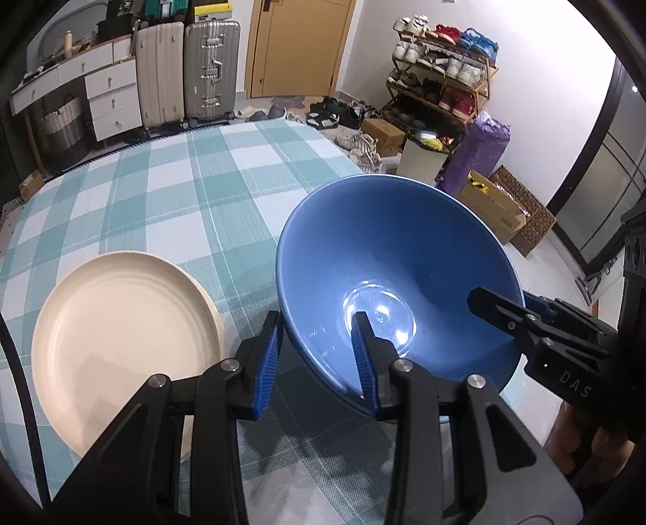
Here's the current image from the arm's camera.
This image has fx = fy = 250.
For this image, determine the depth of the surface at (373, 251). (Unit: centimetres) 20.0 cm
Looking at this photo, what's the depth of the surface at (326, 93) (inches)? 102.9 in
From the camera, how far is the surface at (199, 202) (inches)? 13.6 in
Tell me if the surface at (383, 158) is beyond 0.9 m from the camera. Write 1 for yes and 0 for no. 1
